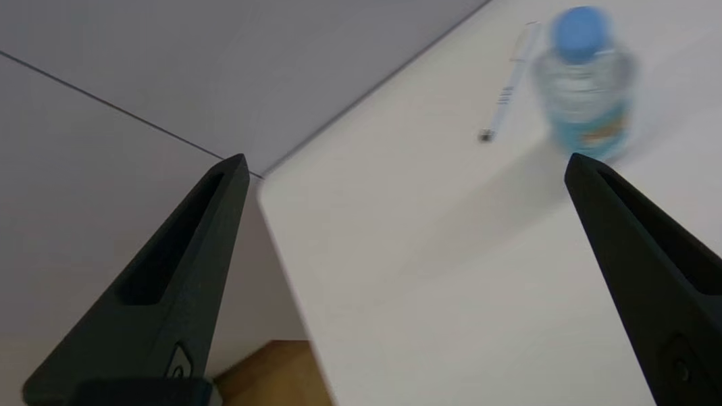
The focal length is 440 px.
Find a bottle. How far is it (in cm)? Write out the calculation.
Location: (585, 71)
Edges: (533, 74), (632, 88)
Size in the image = sqrt((632 - 533)^2 + (88 - 74)^2) = 100 px
Real size ≈ 6.7 cm
Depth = focal length * real size / size in the image = 440 * 6.7 / 100 = 29.5 cm
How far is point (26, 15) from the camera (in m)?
0.311
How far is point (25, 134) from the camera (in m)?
0.375
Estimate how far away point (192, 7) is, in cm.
36.3
